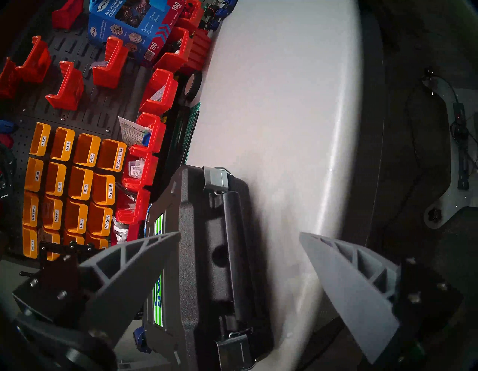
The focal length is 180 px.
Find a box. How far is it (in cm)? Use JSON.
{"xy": [143, 23], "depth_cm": 40.5}
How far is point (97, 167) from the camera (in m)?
0.51
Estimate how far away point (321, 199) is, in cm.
19.5
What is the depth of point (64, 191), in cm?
45.2
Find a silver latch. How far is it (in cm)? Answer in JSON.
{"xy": [215, 177], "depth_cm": 23.3}
